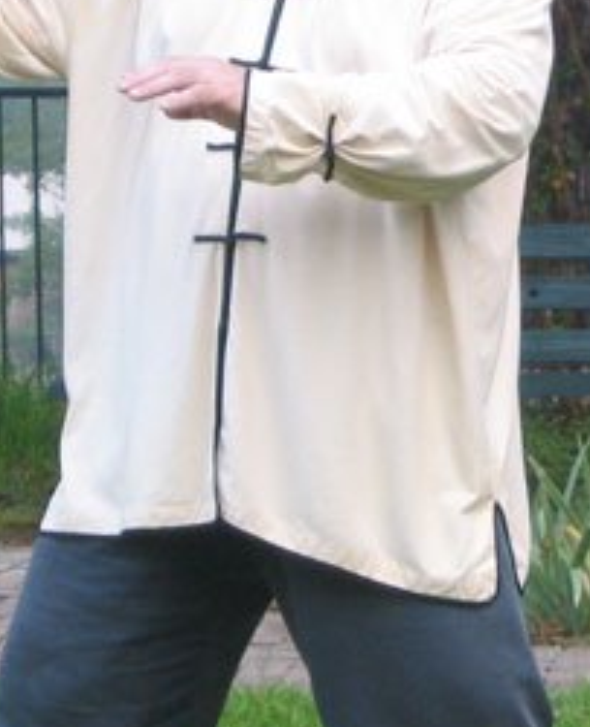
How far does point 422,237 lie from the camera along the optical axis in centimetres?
456

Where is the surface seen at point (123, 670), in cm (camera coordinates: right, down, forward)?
(-22, 40, 472)

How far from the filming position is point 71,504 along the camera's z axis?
4702 millimetres

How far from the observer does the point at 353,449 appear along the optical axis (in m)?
4.54

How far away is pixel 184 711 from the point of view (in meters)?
4.81

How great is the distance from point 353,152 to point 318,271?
301 millimetres

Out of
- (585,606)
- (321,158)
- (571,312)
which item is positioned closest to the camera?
(321,158)

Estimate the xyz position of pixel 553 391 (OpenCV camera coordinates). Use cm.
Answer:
(77, 8, 1080)

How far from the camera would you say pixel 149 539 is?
4.66 m

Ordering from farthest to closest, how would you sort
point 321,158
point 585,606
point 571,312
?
point 571,312
point 585,606
point 321,158

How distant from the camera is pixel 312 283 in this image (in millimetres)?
4554

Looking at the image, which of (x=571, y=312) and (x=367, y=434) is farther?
(x=571, y=312)

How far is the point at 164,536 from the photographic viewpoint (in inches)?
183

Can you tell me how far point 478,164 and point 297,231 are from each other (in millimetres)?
280

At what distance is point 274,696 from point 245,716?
239mm

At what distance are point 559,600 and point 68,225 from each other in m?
4.75

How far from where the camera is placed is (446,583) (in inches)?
180

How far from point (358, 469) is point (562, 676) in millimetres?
4133

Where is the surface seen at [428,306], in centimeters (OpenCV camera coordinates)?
(17, -7, 459)

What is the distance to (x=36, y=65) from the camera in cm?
489

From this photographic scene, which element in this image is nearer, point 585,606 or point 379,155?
point 379,155

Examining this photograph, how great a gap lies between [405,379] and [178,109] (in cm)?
57
